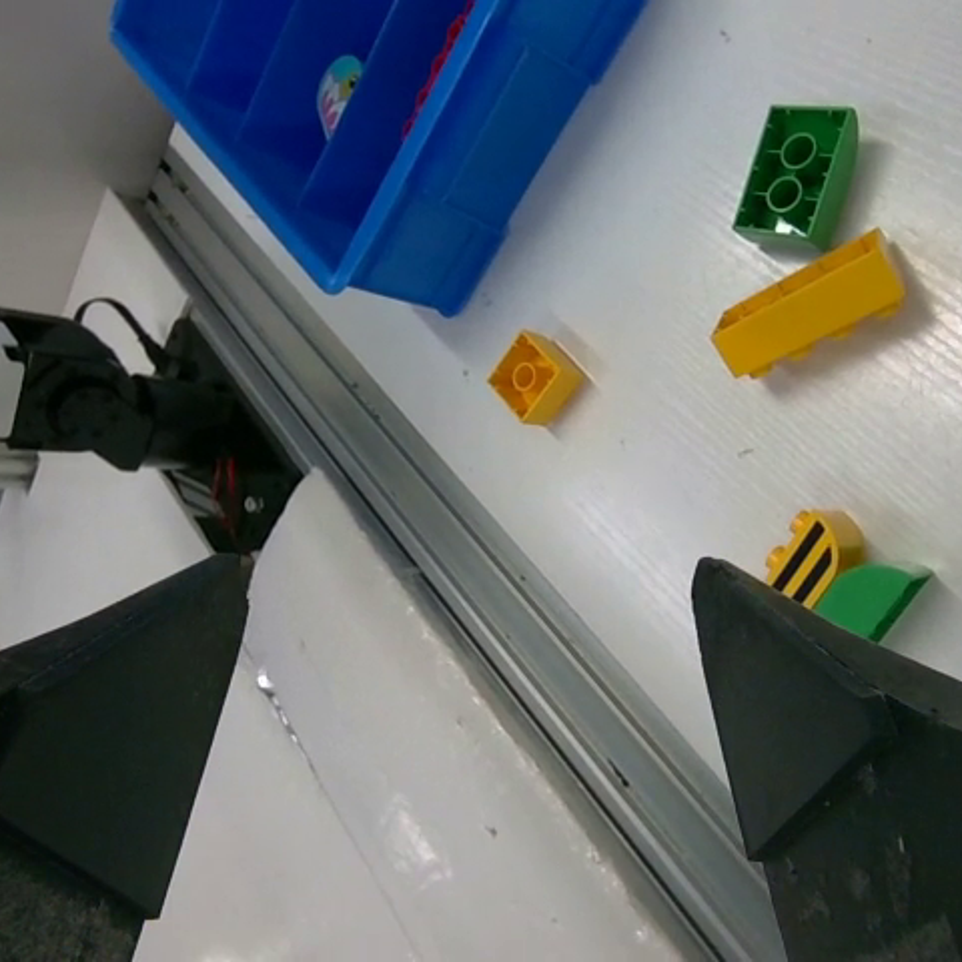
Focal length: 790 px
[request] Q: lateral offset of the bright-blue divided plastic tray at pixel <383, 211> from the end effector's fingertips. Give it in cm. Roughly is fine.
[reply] It's 5 cm left.
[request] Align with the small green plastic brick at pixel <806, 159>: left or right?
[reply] Right, judging by the image.
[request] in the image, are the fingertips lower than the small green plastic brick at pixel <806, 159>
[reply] Yes.
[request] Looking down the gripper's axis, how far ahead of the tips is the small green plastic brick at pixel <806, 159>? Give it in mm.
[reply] The small green plastic brick at pixel <806, 159>: 201 mm.
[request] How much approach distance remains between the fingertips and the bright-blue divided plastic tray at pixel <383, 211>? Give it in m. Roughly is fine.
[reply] 0.23 m in the pointing direction.
